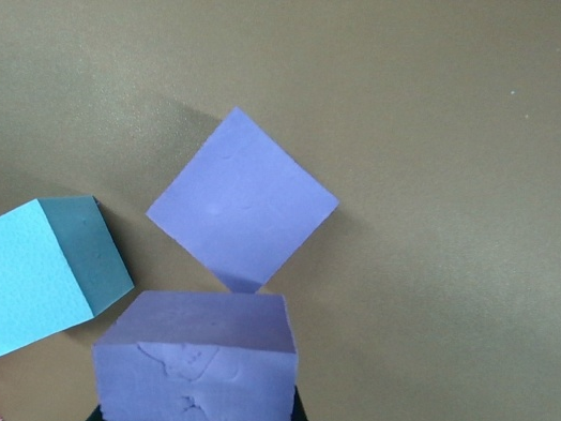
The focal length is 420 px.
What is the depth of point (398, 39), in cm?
21.7
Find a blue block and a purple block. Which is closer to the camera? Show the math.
Blue block: pixel (39, 270), depth ≈ 19.0 cm
Purple block: pixel (196, 369), depth ≈ 12.0 cm
Comparison: 12.0 < 19.0
Closer to the camera: purple block
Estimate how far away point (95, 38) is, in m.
0.23
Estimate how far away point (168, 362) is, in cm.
11.9
